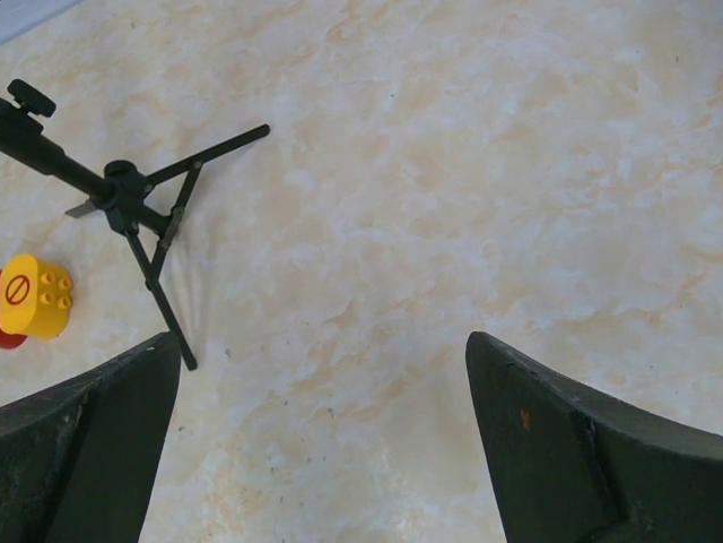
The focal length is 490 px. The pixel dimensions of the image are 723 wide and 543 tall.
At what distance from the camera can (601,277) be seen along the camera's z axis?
288mm

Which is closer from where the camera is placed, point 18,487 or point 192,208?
point 18,487

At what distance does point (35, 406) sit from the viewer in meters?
0.09

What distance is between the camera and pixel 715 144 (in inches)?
11.53

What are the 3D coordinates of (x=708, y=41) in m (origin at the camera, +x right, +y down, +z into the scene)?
(0.214, -0.142, 0.311)

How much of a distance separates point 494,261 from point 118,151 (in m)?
0.33

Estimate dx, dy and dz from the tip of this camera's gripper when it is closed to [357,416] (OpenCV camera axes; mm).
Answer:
(9, 68, 152)

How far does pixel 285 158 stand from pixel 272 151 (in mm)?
14

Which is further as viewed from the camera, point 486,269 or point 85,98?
point 85,98

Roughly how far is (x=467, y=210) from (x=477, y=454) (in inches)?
5.82

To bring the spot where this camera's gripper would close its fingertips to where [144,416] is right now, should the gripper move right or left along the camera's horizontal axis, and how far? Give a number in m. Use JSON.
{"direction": "left", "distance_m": 0.041}

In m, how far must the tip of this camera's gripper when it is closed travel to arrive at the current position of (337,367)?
0.17

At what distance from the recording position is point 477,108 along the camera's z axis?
0.34m

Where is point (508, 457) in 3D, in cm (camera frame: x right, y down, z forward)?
(3.4, 4.4, 11.6)

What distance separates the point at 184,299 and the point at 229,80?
0.19m

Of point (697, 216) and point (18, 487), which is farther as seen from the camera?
point (697, 216)

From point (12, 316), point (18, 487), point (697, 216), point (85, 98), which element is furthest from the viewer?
point (85, 98)

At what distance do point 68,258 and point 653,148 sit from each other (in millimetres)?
435

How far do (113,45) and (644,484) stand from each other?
533 mm

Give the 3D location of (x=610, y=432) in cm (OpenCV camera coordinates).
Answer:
(4.0, 2.6, 7.9)

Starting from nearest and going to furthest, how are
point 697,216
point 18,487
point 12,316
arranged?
point 18,487
point 697,216
point 12,316

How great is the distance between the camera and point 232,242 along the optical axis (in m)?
0.36

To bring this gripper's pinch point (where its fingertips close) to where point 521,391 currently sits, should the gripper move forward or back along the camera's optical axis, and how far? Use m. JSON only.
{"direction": "back", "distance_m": 0.039}

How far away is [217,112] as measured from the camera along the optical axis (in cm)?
39.5

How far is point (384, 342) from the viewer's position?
0.31 meters

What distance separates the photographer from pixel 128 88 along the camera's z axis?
0.43 m

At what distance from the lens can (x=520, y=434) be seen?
0.11 m
